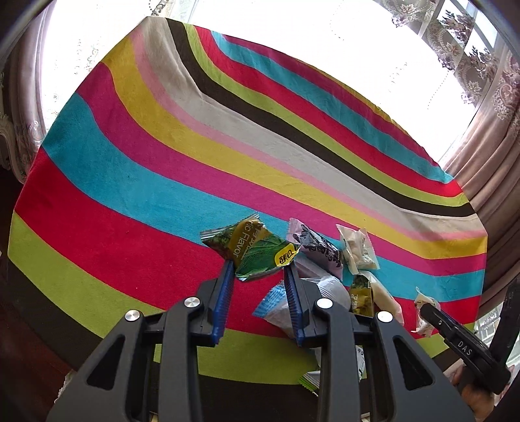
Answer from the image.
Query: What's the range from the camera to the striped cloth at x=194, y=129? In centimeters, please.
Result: It's about 25.6 centimeters away.
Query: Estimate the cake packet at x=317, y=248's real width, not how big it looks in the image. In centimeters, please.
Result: About 2.8 centimeters, judging by the image.
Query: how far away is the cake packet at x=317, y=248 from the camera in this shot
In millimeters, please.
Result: About 194 millimeters.
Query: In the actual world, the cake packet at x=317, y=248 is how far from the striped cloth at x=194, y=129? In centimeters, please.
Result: The distance is about 22.6 centimeters.
